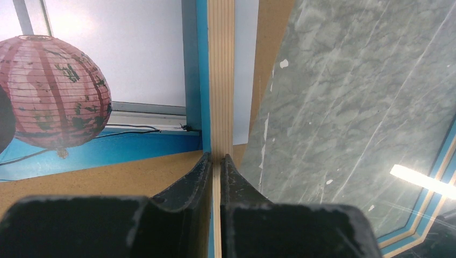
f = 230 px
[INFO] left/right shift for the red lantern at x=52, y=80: 8.2 centimeters to the left
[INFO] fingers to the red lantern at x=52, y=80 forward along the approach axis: 1.1 centimeters
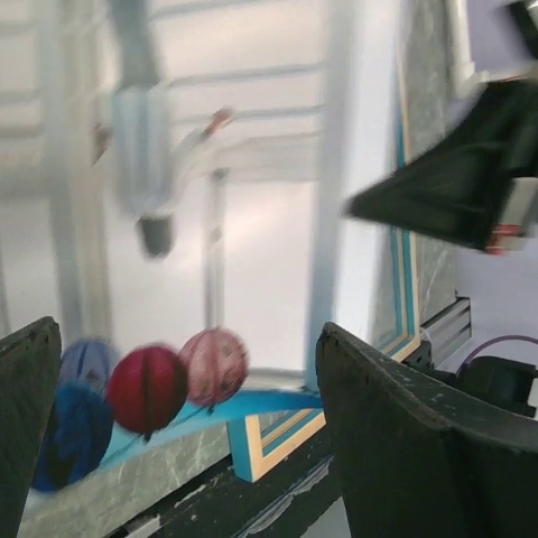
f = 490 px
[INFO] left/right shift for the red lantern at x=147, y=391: 3.5 centimeters to the left
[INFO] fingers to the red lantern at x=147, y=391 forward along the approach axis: 6.2 centimeters
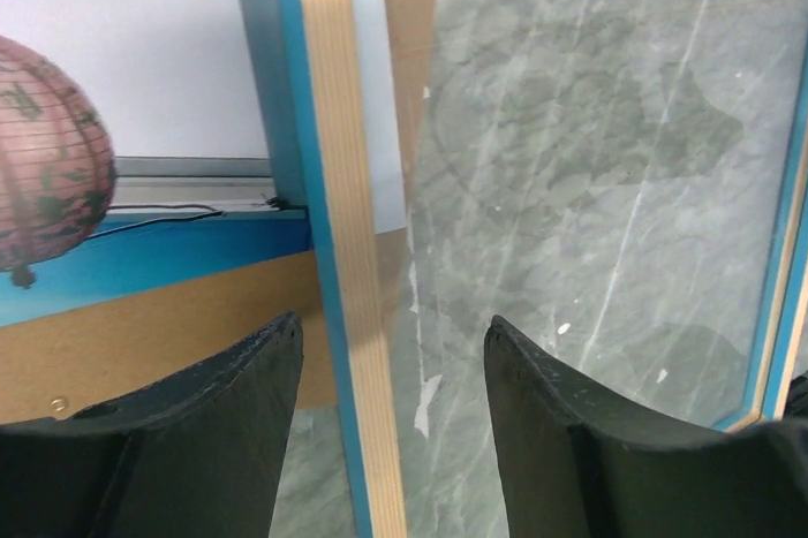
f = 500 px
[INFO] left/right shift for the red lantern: 9.8 centimeters to the left
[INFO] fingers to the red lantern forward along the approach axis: 2.2 centimeters
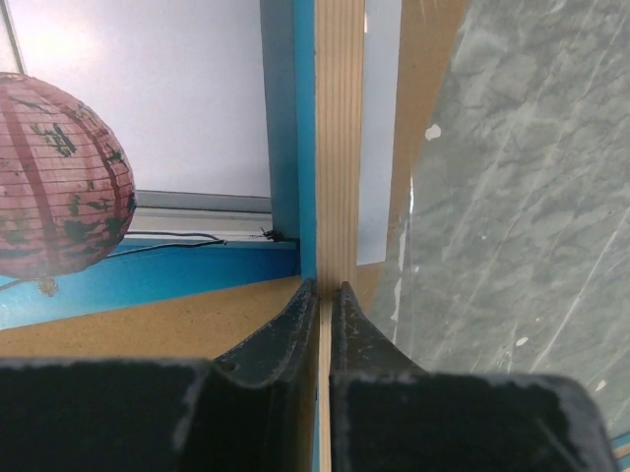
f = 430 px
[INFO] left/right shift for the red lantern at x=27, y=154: 8.2 centimeters to the left
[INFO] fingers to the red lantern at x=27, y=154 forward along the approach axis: 1.0 centimeters
